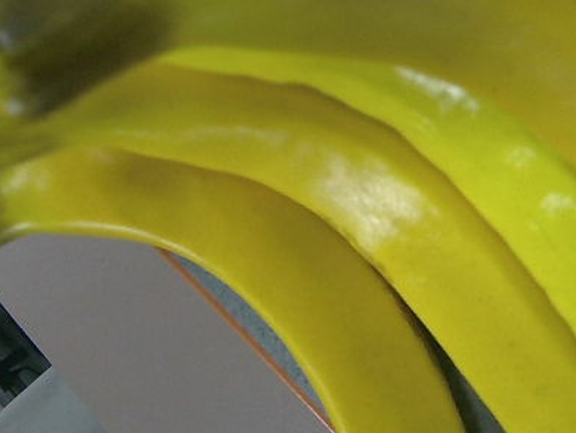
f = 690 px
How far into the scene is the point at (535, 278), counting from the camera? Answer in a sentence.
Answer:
It's 0.145 m away.
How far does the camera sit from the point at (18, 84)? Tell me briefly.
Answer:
0.093 m from the camera.
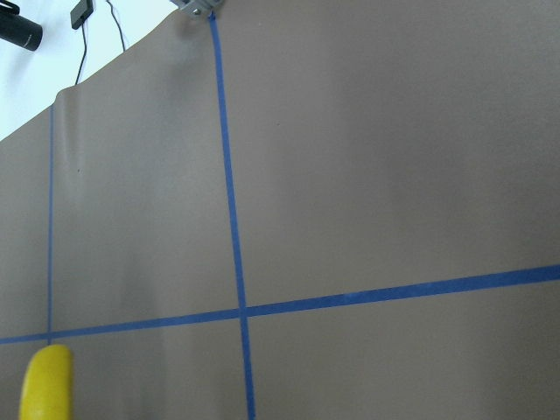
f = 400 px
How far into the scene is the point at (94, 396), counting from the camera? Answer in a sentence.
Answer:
It's 0.552 m away.
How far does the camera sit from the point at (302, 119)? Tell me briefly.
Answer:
0.412 m from the camera.
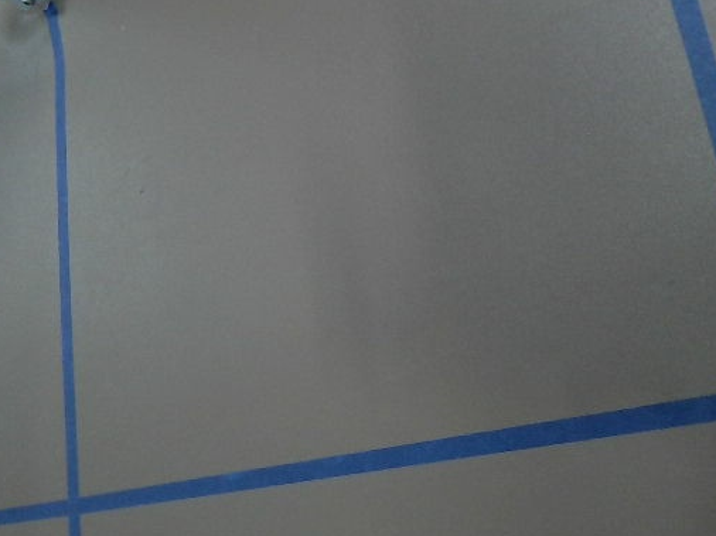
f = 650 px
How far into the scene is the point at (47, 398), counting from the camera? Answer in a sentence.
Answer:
It's 0.439 m away.
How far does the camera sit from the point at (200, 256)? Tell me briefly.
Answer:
0.393 m from the camera.
